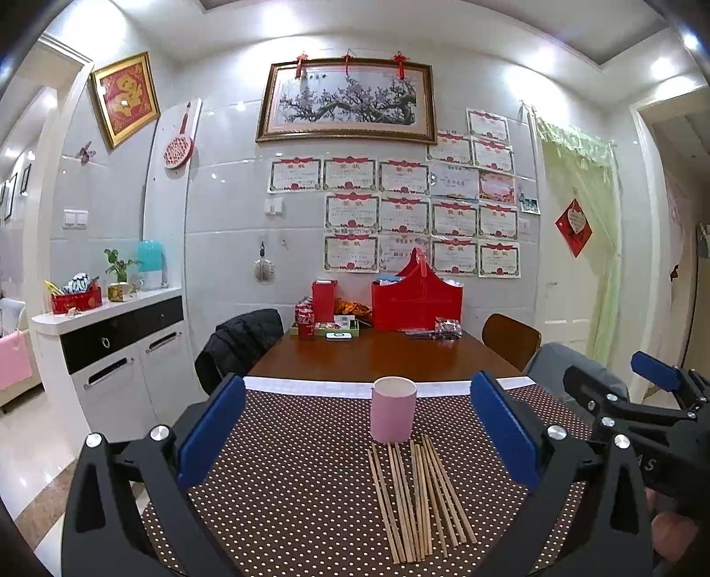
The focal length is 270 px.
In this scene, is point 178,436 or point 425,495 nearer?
point 178,436

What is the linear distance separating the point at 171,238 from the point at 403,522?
1683 millimetres

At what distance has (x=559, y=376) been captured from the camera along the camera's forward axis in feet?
2.145

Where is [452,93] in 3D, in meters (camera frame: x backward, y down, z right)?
(-1.231, -1.218, 0.572)

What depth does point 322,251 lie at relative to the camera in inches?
53.92

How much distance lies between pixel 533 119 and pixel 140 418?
281.6 cm

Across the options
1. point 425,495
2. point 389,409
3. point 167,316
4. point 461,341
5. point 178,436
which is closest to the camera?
point 178,436

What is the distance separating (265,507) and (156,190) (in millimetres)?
1749

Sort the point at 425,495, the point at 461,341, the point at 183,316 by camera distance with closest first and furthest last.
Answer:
the point at 425,495
the point at 461,341
the point at 183,316

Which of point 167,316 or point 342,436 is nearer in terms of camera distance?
point 342,436

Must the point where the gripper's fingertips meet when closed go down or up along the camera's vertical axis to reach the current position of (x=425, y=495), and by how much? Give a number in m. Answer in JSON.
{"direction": "down", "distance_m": 0.256}

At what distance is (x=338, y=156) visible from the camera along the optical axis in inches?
50.95

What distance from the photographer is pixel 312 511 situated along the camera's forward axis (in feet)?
0.951

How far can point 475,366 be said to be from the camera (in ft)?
2.664

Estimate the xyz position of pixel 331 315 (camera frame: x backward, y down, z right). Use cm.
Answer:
(-126.6, 8.3, -11.9)

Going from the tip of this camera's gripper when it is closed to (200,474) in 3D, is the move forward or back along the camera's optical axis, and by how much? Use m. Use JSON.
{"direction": "back", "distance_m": 0.066}

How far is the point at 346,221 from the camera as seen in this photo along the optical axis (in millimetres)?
1348

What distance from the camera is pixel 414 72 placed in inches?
46.95

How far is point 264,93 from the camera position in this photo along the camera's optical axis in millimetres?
1193

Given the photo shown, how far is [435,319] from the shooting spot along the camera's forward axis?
1.220 metres

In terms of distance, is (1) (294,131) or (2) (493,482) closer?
(2) (493,482)

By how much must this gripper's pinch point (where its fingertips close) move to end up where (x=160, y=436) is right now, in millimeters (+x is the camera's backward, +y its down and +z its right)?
(70, 8, -61)

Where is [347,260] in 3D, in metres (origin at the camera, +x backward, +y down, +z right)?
(-1.378, -0.185, -0.049)

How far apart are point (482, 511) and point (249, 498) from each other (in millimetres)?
337

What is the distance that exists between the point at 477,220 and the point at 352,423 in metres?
1.262

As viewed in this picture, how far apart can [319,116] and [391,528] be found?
1.638 meters

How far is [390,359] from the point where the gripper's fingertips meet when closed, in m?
0.784
